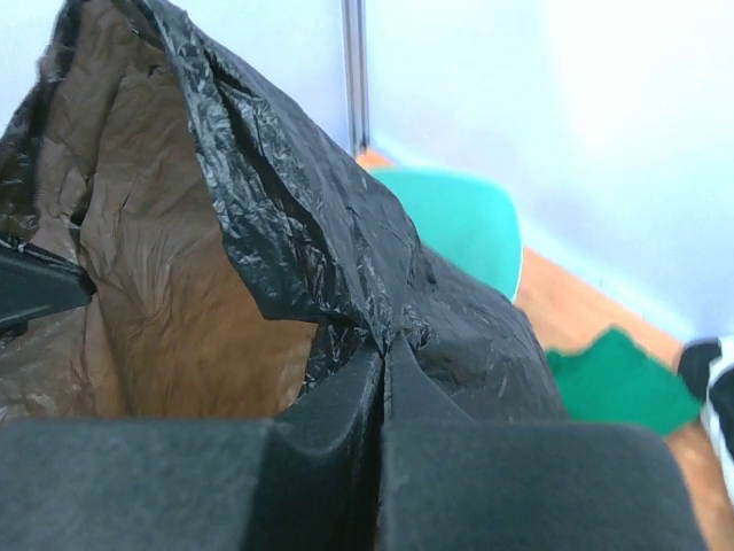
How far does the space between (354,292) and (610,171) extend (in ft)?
2.23

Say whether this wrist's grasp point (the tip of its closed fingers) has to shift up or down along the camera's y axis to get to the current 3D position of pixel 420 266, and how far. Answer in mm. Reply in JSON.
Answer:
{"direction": "up", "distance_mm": 22}

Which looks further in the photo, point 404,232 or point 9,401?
point 9,401

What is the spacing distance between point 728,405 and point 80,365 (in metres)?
0.70

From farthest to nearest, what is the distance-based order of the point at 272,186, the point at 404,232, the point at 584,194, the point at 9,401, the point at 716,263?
the point at 584,194, the point at 716,263, the point at 9,401, the point at 404,232, the point at 272,186

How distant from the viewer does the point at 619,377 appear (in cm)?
65.6

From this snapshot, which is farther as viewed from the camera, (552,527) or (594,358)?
(594,358)

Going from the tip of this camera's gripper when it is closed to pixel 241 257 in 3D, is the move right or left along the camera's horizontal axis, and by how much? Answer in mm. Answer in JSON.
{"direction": "left", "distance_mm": 37}

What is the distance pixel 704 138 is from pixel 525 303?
0.34 meters

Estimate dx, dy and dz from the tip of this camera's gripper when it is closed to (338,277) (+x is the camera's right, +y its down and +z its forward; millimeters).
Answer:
(-13, -18, -26)

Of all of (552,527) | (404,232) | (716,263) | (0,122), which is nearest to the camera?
(552,527)

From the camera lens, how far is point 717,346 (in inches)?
27.24

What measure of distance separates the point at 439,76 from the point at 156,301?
723 millimetres

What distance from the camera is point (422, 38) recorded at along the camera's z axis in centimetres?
79.1

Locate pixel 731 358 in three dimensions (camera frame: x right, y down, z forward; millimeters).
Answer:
(498, 114, 631)

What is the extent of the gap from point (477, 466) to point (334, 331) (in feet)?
0.33

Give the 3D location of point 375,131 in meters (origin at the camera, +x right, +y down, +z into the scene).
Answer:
(0.020, -0.297, 1.017)

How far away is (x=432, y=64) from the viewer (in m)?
0.81

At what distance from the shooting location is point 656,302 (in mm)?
760

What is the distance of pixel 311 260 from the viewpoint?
0.410 feet

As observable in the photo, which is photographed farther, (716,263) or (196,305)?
(716,263)

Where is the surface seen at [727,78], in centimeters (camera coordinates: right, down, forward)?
(40.4, -22.0, 51.4)

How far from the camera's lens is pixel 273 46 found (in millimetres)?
790

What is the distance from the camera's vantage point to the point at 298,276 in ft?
0.41

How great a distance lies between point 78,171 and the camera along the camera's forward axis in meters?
0.19

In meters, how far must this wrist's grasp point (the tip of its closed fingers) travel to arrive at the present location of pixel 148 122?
0.11

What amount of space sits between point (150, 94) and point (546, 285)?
2.423 ft
